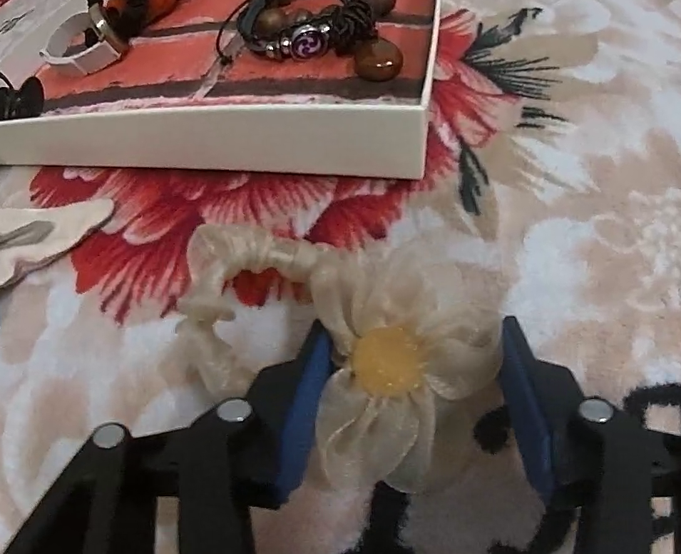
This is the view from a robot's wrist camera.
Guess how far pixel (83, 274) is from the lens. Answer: Around 6.3 inches
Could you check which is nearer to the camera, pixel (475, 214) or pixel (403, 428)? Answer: Pixel (403, 428)
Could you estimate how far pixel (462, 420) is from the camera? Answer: Around 4.5 inches
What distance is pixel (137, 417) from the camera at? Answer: Around 5.0 inches
